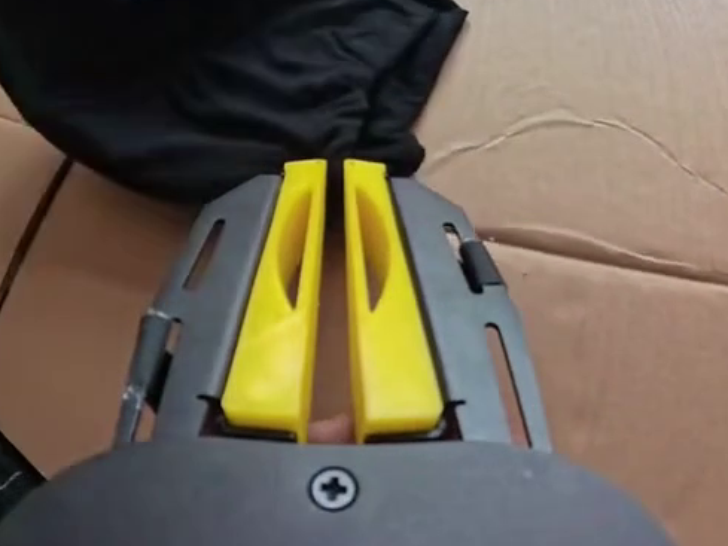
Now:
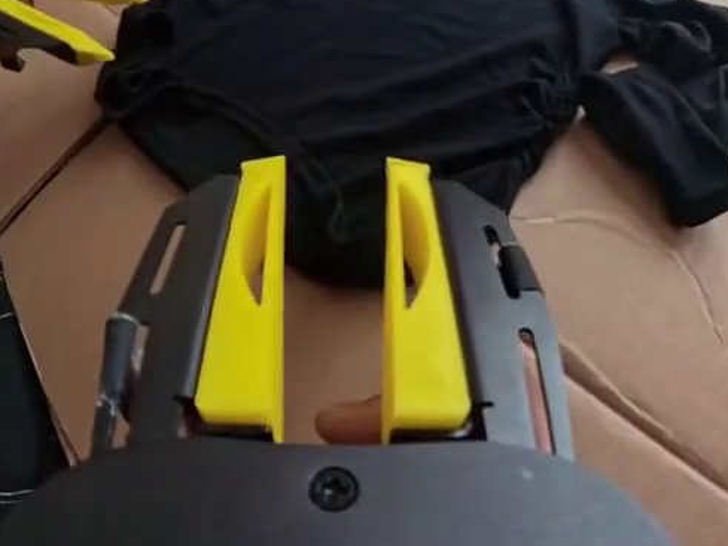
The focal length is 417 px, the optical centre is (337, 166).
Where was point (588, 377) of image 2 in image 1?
[598, 251]
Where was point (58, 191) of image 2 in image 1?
[14, 308]
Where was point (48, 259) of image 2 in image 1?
[33, 381]
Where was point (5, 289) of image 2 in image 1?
[2, 432]
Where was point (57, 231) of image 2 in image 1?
[30, 349]
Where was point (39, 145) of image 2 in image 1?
out of view
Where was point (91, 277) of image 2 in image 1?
[88, 379]
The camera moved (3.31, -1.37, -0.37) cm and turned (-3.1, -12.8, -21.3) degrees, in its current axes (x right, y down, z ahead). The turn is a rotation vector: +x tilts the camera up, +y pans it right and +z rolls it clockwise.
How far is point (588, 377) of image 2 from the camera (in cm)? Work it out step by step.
In image 1: (598, 251)
Lens distortion: too large to triangulate
Depth by eye ≈ 18.0 cm
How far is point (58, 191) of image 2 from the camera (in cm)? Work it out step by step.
In image 1: (14, 308)
Lens distortion: too large to triangulate
Depth by eye ≈ 32.0 cm
